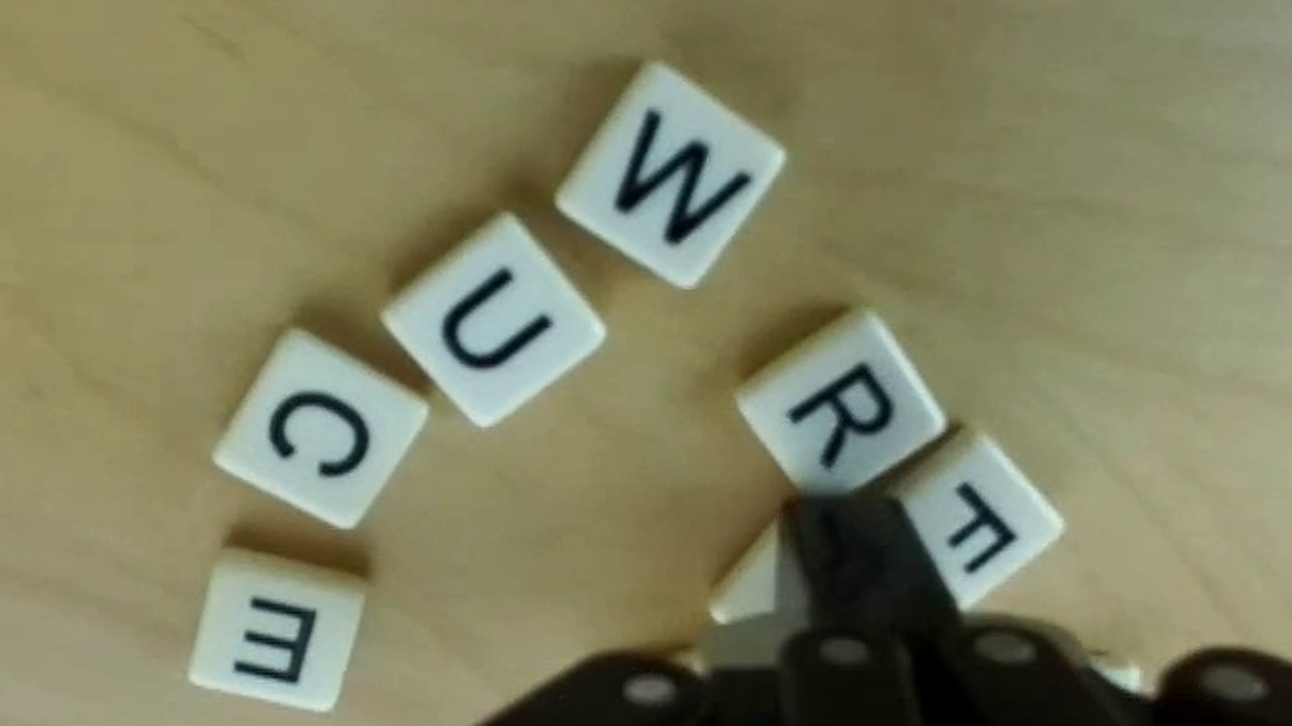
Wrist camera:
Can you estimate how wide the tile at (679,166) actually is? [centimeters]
The width across the tile at (679,166) works out to 2 cm.
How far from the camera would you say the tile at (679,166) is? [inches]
The tile at (679,166) has a depth from the camera of 6 in.
